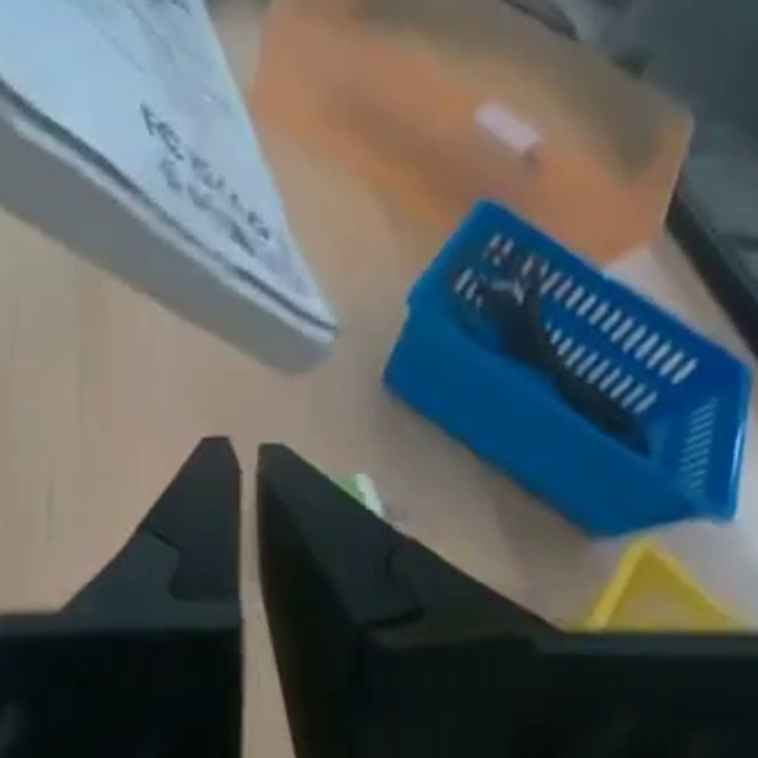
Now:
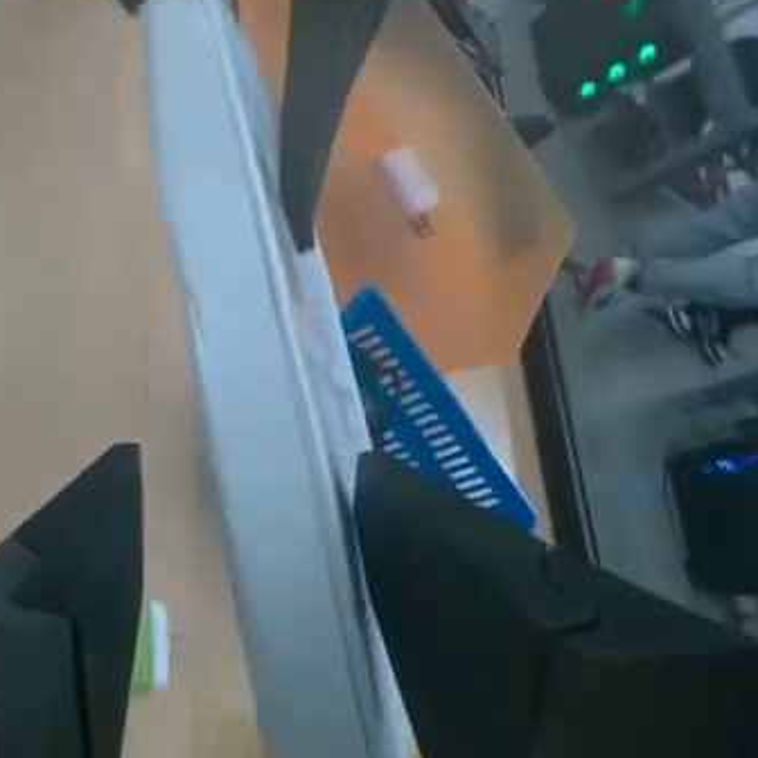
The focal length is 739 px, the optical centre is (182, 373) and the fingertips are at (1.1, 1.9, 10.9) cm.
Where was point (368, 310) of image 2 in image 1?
[490, 220]
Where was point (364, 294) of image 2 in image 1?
[481, 208]
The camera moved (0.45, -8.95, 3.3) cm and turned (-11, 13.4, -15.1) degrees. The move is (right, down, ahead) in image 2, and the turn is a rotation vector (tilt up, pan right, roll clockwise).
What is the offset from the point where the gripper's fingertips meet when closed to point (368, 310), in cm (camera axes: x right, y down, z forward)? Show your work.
In image 1: (490, 220)
Lens distortion: small
Without the rotation = (490, 220) rotated by (11, -13.4, 15.1) degrees = (359, 146)
Shift in y = 146 - 310 = -164 px
Pixels from centre = 146 - 373 = -227 px
Depth = (focal length * move down - pixels from centre * move ahead) / shift = (739 * (-8.95) - (-227) * 3.3) / (-164) = (-6614.05 - (-749.1)) / (-164) = -5864.95 / (-164) = 35.8 cm
Right of the camera = (x - centre x) * depth / focal length = (368 - 182) * 35.8 / 739 = 9.0 cm
Down from the camera = (y - centre y) * depth / focal length = (310 - 373) * 35.8 / 739 = -3.1 cm
Offset = (right, down, depth) - fingertips = (9.0, -3.1, 35.8) - (1.1, 1.9, 10.9) = (7.9, -5.0, 24.9) cm
Would closing now pinch that exact spot? no
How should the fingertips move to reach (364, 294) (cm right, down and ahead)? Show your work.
In image 1: (481, 208)
Lens distortion: small
Without the rotation = (481, 208) rotated by (11, -13.4, 15.1) degrees = (355, 131)
Shift in y = 131 - 294 = -163 px
Pixels from centre = 131 - 373 = -242 px
Depth = (focal length * move down - pixels from centre * move ahead) / shift = (739 * (-8.95) - (-242) * 3.3) / (-163) = (-6614.05 - (-798.6)) / (-163) = -5815.45 / (-163) = 35.7 cm
Right of the camera = (x - centre x) * depth / focal length = (364 - 182) * 35.7 / 739 = 8.8 cm
Down from the camera = (y - centre y) * depth / focal length = (294 - 373) * 35.7 / 739 = -3.8 cm
Offset = (right, down, depth) - fingertips = (8.8, -3.8, 35.7) - (1.1, 1.9, 10.9) = (7.7, -5.7, 24.8) cm
Would closing now pinch that exact spot? no
